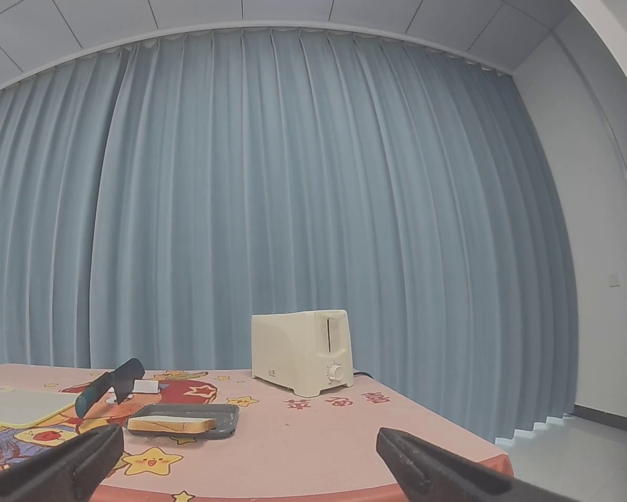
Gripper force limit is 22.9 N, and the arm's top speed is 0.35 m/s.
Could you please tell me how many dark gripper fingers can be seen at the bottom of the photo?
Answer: There are two dark gripper fingers.
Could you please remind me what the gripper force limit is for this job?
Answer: The gripper force limit is 22.9 N.
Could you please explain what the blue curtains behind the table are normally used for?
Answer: They are normally used to block light and give privacy.
Give the 3D distance separating the point at (44, 129) and the bread located at (169, 425). Roughly is fine.
Answer: roughly 2136 mm
In the actual world, the point at (365, 274) is how far from the point at (324, 447)? Roughly is fine.
Answer: Somewhere around 1127 mm.
I want to know how far the bread located at (169, 425) is from the camera. Roughly is fine.
Answer: 238 mm or so.
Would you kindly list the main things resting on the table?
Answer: A cream toaster, a slice of bread, a dark tray and a dark-handled utensil.
Let me know whether the point at (49, 217) is farther from the camera than 600 mm.
Answer: yes
